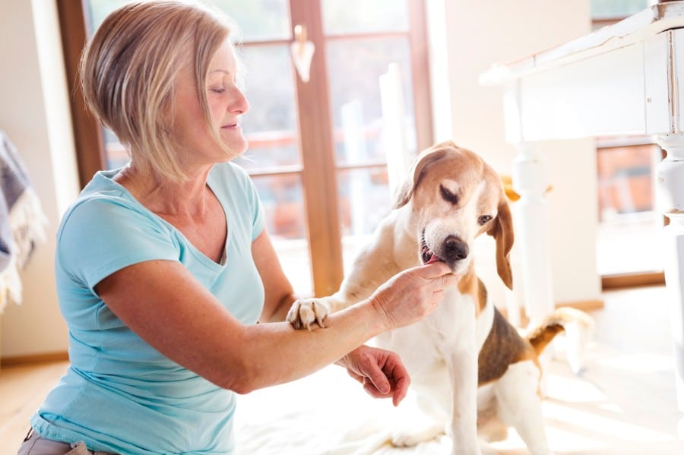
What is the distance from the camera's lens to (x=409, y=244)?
1.22 meters

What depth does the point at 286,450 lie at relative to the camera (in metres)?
1.59

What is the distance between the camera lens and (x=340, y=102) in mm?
2852

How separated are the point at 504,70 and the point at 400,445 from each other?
981 mm

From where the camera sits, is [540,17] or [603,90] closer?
[603,90]

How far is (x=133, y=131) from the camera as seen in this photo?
1.01 metres

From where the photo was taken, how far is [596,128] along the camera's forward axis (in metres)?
1.31

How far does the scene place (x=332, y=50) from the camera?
279 cm

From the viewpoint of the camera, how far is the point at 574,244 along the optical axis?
270 cm

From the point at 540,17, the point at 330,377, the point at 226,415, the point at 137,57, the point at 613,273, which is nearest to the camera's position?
the point at 137,57

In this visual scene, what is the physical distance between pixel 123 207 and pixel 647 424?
1.35 meters

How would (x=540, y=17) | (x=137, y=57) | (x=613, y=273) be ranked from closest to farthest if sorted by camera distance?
(x=137, y=57), (x=540, y=17), (x=613, y=273)

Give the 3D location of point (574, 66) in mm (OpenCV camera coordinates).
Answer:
(501, -346, 1397)

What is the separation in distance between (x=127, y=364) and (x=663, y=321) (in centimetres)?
207

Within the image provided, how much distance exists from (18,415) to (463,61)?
6.57 feet

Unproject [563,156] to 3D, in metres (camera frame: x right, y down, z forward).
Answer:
(0.90, -0.29, 2.64)

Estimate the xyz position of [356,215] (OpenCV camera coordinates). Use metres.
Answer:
(0.07, -0.05, 2.94)

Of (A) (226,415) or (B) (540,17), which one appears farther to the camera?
(B) (540,17)

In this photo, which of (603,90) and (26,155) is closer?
(603,90)

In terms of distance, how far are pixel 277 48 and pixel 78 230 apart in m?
1.98

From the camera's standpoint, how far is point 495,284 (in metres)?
2.54

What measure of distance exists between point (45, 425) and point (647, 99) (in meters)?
1.09

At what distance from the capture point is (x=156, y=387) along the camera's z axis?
1.04 meters
